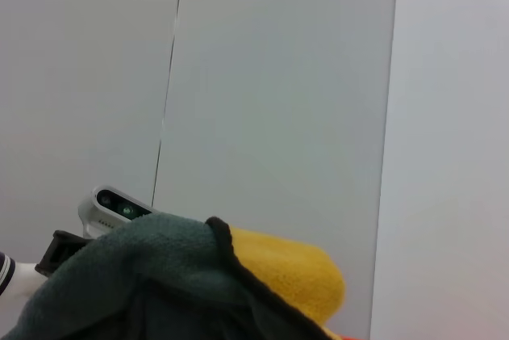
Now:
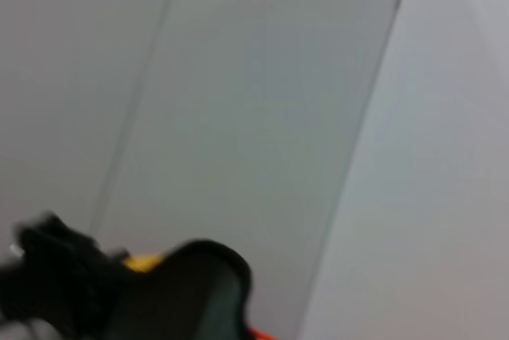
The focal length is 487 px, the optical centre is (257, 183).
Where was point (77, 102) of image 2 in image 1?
[106, 151]
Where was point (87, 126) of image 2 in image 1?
[119, 171]
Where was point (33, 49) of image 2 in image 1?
[58, 113]
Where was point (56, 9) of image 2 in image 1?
[71, 72]
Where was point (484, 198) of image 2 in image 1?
out of view
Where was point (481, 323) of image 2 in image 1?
out of view
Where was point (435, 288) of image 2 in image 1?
[499, 250]
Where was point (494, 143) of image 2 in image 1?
out of view
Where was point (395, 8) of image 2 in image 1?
out of view
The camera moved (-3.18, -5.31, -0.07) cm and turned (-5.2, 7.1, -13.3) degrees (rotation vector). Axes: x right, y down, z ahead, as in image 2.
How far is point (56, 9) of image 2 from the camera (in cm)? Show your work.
In image 1: (71, 72)
Lens distortion: small
Without the rotation = (71, 72) rotated by (5.2, -7.1, 13.3) degrees = (31, -34)
Parallax in y = -34 - 9 = -43 px
Pixels from centre = -34 - 183 = -217 px
Depth = (focal length · move down - pixels from centre · move ahead) / parallax = (487 · (-5.31) - (-217) · (-0.07)) / (-43) = (-2585.97 - 15.19) / (-43) = -2601.16 / (-43) = 60.5 cm
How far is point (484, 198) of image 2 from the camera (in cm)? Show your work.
In image 1: out of view, so can't triangulate
Estimated depth ≈ 63.8 cm
